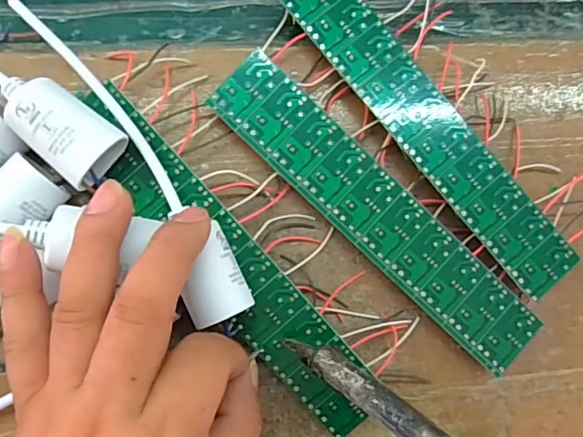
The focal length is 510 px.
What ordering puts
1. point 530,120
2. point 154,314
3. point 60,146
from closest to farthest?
point 154,314
point 60,146
point 530,120

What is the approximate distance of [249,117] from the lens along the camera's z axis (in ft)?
0.85

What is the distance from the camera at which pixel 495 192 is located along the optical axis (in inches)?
10.38

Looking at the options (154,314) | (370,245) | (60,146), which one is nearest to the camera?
(154,314)

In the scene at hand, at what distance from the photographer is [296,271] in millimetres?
262

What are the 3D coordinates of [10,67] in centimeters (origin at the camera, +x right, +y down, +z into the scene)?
(-13.7, -7.4, 26.2)

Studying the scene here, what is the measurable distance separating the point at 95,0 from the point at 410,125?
0.18m

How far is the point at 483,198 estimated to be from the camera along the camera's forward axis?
0.26 meters

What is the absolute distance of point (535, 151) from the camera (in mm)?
284

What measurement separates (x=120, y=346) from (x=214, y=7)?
0.19m

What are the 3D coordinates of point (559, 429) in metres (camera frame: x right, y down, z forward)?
(0.148, 0.116, 0.270)

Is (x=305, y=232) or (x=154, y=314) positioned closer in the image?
(x=154, y=314)

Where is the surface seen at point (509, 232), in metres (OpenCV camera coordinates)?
(0.113, 0.007, 0.261)

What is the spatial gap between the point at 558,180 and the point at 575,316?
0.253 feet

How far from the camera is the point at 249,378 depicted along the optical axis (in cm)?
23.1

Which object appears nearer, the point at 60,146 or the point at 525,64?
the point at 60,146

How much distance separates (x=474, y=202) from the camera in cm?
26.2

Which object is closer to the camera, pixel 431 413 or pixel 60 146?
pixel 60 146

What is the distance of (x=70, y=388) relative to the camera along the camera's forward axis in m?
0.18

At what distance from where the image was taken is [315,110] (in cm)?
26.0

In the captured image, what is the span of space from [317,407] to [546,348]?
0.13 meters

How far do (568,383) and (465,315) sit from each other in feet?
0.25

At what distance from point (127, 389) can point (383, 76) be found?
192mm
